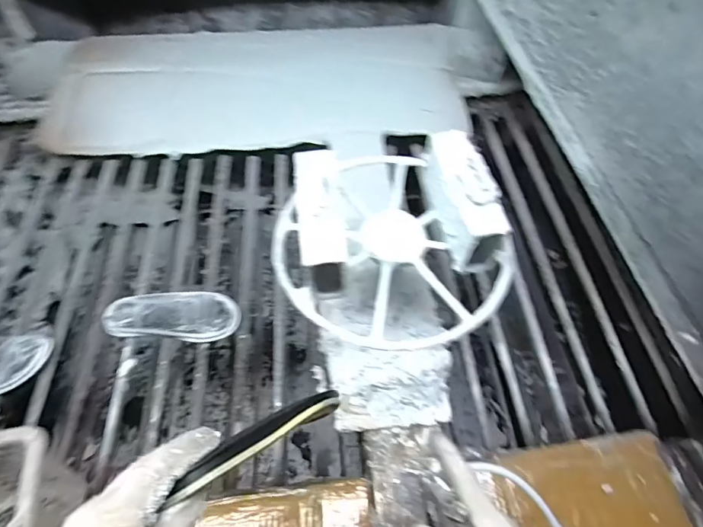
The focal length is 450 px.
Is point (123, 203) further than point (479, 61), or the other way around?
point (479, 61)

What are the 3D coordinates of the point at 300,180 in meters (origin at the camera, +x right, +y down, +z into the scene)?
(-0.054, -0.090, 0.482)

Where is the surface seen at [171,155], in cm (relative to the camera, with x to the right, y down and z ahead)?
(-41.2, -24.8, 104.6)

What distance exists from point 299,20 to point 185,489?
1.650 meters

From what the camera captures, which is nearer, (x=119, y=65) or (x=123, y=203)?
(x=123, y=203)

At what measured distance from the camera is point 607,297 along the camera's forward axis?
0.845 metres

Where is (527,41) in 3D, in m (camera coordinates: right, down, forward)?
(0.380, -0.479, 0.949)

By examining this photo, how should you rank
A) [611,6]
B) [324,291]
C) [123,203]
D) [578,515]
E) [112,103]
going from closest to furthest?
[324,291] < [578,515] < [611,6] < [123,203] < [112,103]

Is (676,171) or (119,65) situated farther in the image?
(119,65)

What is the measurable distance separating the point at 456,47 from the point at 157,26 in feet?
3.400

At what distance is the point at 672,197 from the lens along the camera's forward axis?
598mm

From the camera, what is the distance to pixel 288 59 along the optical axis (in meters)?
1.204

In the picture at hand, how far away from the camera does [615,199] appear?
0.712 meters

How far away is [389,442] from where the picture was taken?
620 mm

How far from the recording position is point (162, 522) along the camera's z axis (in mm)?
317

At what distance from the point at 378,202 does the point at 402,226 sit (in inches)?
3.08

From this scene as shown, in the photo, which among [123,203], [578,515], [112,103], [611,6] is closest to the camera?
[578,515]

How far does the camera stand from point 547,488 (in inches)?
23.97

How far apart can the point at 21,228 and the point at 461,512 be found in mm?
1106

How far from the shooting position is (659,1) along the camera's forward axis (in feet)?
1.999

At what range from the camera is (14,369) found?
745 mm

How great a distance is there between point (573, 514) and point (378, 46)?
116.6 centimetres

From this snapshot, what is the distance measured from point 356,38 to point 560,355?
1012 millimetres
